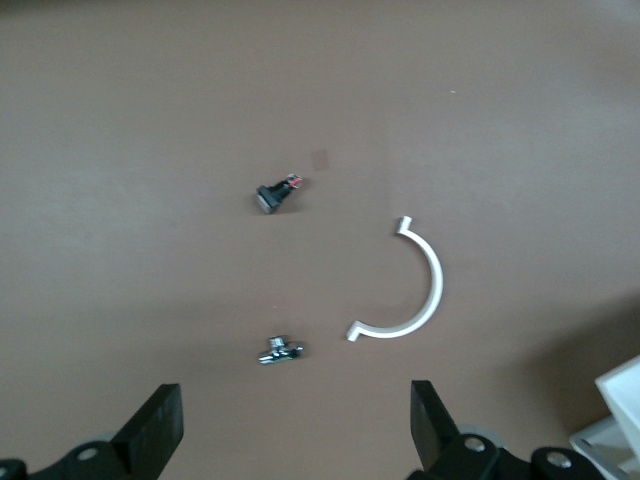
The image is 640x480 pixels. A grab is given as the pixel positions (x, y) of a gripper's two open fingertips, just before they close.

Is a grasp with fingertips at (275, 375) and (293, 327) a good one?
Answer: Yes

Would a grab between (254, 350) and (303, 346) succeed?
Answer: No

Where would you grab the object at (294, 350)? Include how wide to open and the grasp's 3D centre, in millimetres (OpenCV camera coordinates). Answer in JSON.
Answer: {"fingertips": [[273, 323], [285, 372]], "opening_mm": 76, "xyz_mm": [-65, 154, 574]}

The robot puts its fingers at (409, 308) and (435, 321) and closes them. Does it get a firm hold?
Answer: Yes

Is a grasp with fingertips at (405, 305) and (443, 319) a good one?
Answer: Yes

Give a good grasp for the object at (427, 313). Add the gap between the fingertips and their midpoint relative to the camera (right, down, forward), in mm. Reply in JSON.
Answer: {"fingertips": [[420, 298], [442, 308]], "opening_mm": 36, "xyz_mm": [159, 86, 568]}

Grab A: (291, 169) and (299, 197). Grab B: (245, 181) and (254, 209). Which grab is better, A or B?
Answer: A

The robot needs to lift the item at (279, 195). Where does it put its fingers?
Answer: [[266, 179], [285, 212]]

